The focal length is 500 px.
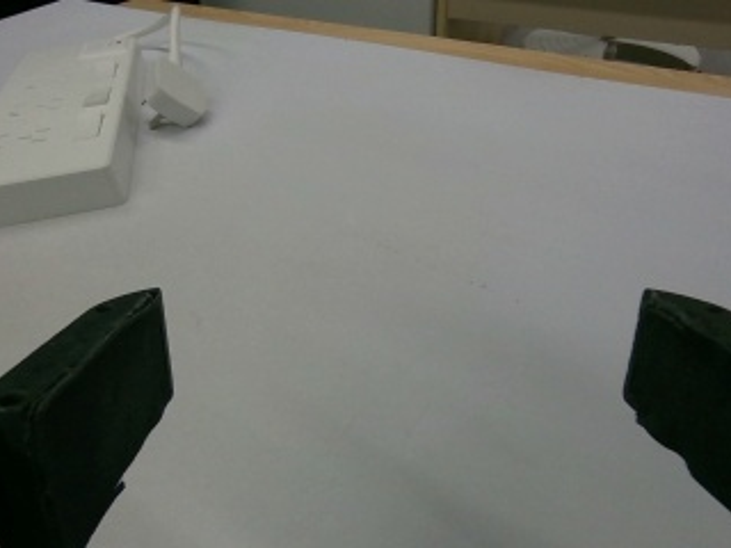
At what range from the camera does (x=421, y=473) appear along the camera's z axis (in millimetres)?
151

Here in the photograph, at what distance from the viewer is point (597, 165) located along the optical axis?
0.899 feet

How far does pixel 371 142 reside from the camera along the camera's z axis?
303 mm

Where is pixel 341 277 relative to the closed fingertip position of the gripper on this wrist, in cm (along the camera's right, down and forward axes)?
(-1.6, -0.5, 10.4)

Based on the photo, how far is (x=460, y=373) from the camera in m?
0.177

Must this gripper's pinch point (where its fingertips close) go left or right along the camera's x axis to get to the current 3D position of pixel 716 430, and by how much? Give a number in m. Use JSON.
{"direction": "right", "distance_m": 0.048}

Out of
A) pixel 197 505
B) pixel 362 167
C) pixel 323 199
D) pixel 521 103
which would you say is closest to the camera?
pixel 197 505

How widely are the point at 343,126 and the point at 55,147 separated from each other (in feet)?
0.547

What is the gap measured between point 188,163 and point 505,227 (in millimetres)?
187

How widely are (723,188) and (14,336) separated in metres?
0.336

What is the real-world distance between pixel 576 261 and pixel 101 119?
26.9 centimetres

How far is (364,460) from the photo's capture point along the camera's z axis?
15.5 centimetres

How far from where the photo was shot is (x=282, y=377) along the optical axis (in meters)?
0.178

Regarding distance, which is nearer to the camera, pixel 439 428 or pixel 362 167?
pixel 439 428

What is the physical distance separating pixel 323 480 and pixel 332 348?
2.02 inches

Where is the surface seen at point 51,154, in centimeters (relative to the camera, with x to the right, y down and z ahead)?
(-16.9, -6.4, 26.0)

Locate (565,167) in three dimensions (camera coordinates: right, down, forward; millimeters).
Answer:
(109, -58, 274)

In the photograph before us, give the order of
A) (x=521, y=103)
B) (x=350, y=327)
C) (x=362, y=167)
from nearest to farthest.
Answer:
(x=350, y=327), (x=362, y=167), (x=521, y=103)

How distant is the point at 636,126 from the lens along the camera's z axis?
305mm

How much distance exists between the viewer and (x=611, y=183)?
260 mm

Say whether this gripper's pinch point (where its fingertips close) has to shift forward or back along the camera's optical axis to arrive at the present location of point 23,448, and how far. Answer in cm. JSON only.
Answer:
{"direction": "back", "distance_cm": 5.8}

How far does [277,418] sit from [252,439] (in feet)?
0.034

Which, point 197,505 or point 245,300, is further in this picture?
point 245,300

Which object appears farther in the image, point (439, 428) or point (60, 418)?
point (439, 428)

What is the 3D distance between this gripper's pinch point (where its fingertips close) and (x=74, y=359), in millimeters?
66

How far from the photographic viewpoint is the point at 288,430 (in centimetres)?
16.3

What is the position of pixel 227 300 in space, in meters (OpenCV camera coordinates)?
(-0.059, 0.011, 0.209)
